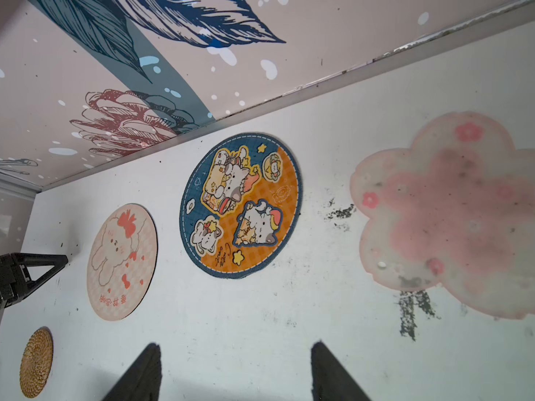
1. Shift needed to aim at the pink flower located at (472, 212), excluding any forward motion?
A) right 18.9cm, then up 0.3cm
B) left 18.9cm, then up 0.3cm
A
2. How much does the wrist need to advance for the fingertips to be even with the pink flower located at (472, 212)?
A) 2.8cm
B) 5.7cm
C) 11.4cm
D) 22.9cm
C
